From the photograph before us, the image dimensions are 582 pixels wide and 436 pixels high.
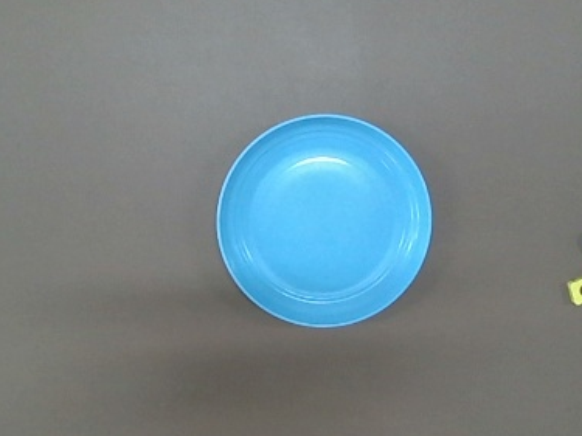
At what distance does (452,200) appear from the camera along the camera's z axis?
58.0 cm

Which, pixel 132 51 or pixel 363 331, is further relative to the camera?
pixel 363 331

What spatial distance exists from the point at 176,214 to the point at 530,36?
37.1cm

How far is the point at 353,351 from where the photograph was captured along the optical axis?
59.3 centimetres

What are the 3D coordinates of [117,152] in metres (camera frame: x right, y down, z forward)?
(-0.164, -0.061, 0.565)

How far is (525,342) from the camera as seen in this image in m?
0.598

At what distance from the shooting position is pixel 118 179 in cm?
56.7

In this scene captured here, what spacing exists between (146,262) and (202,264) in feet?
0.177

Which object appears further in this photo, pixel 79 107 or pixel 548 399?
pixel 548 399

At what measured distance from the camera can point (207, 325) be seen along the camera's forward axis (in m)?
0.585

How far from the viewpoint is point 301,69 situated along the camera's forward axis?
562mm

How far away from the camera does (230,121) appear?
0.565m

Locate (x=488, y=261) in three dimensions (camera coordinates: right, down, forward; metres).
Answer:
(0.191, 0.043, 0.588)

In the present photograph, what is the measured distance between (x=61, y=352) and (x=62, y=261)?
92mm

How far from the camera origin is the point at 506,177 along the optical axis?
580 mm

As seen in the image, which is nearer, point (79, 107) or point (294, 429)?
point (79, 107)

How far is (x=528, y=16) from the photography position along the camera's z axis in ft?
1.850

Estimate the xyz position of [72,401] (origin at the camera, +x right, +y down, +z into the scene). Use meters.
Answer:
(-0.219, 0.183, 0.588)

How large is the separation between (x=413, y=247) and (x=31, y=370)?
1.284 ft

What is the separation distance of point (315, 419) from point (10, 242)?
346 millimetres

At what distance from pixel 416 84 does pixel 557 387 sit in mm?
333
